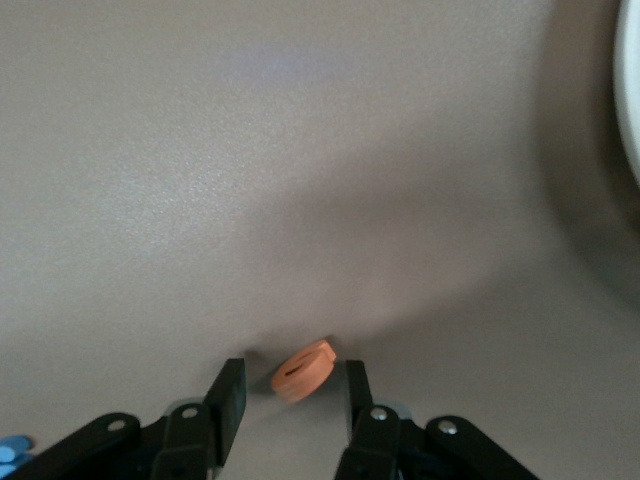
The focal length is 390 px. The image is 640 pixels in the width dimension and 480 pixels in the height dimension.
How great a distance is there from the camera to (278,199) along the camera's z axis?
155 mm

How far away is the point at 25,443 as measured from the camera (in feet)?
0.575

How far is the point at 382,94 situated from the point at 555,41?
0.210ft

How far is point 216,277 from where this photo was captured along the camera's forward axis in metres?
0.161

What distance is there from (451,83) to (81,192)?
155 millimetres

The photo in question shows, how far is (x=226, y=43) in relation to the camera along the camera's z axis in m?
0.148

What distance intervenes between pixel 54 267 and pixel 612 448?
0.247 m

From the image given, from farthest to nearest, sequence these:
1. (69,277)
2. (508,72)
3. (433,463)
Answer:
(69,277) > (508,72) > (433,463)

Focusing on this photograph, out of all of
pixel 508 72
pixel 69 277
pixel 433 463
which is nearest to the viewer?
pixel 433 463

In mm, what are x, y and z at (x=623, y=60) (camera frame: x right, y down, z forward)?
(96, -58, 123)

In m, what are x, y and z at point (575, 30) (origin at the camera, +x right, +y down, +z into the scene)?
(0.091, -0.076, 0.137)

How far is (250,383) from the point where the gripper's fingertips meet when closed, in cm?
2.0

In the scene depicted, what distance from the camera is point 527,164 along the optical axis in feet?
0.478

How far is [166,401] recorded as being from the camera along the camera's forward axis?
170mm

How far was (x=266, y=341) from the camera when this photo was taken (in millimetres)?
163

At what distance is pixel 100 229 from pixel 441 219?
14.0cm

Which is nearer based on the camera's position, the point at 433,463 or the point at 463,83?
the point at 433,463

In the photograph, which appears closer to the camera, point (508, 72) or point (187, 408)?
point (187, 408)

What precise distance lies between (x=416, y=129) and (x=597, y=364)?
0.119 m

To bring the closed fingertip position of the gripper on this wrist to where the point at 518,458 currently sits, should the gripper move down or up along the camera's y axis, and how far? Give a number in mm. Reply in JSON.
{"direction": "down", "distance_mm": 33}

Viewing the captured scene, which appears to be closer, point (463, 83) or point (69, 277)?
point (463, 83)

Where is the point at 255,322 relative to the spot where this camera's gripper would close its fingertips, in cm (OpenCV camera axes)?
(-1.7, -2.6, -0.1)

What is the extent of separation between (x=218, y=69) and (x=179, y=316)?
0.102 metres

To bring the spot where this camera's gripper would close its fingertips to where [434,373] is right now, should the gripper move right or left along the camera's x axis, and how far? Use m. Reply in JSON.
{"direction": "right", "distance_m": 0.057}

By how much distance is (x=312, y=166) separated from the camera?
0.499 feet

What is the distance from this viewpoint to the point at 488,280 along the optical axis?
0.503 ft

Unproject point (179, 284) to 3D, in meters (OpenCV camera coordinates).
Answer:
(-0.060, 0.018, 0.163)
